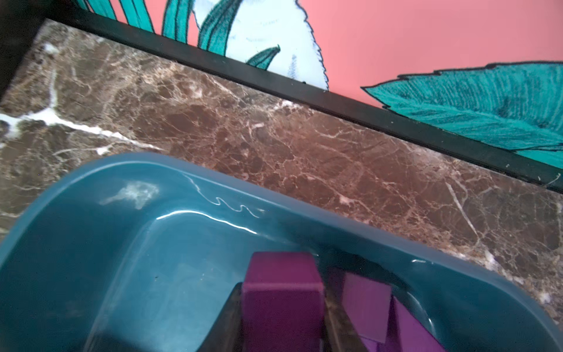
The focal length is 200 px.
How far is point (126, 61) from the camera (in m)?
0.184
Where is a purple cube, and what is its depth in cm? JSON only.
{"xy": [282, 285], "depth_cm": 7.2}
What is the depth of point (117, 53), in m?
0.186
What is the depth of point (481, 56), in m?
0.143
